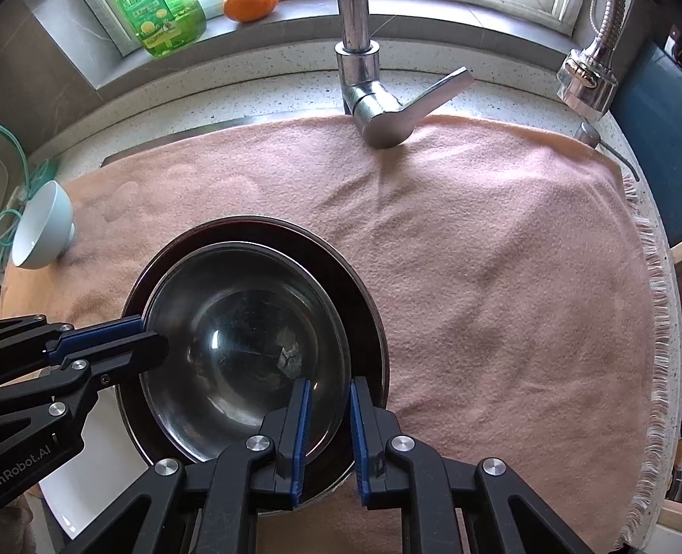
the point at <222, 302> z-depth = 15 cm
the point at <187, 222> minus the point at <442, 416> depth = 7 cm
the point at <94, 240> camera range = 24 cm
farther item, the point at <428, 526> vs the point at <206, 269> = the point at <206, 269>
viewer distance to the point at <365, 176> = 22 cm
the point at <206, 269> → the point at <222, 302> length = 2 cm
